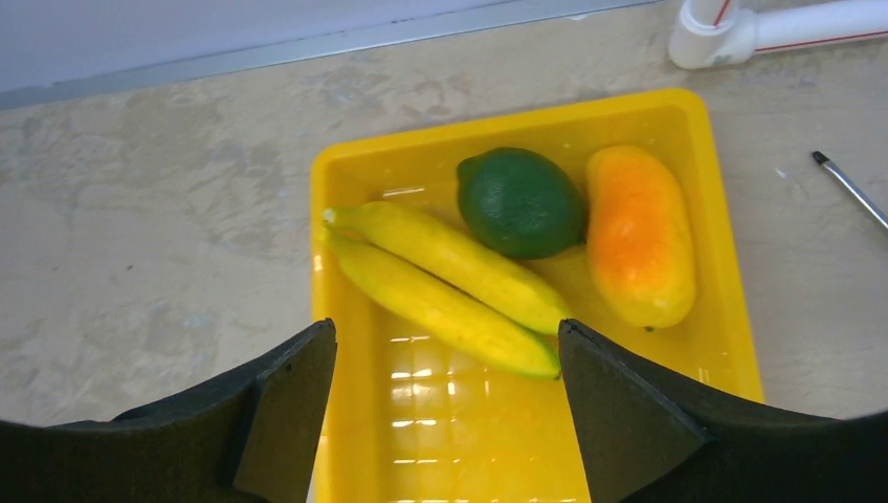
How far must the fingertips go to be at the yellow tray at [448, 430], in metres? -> Approximately 0.189 metres
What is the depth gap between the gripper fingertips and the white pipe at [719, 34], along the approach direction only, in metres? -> Approximately 0.210 metres
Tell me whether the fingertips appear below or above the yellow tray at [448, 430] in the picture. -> Above
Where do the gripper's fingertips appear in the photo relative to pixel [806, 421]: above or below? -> Above
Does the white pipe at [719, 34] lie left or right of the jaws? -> Right
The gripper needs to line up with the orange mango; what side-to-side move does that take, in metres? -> Right by 0.108 metres
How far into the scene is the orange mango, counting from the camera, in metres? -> Approximately 0.257 metres
